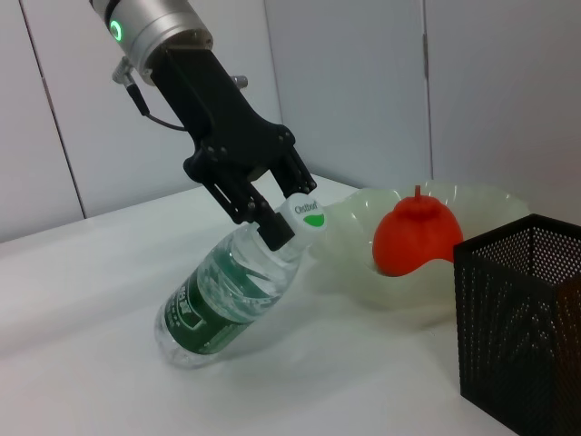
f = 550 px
[request] Find the depth of the tilted bottle located at (228, 301). [mm] Number only.
[reply] 384
[request] Please verify whether the lens is less than 600 millimeters from the point at (51, 246).
[reply] nope
[request] What is the range offset of the point at (152, 179) behind the point at (355, 65) (mm)? Number only.
[reply] 172
[request] Depth to the point at (448, 316), please. [mm] Number only.
[reply] 465
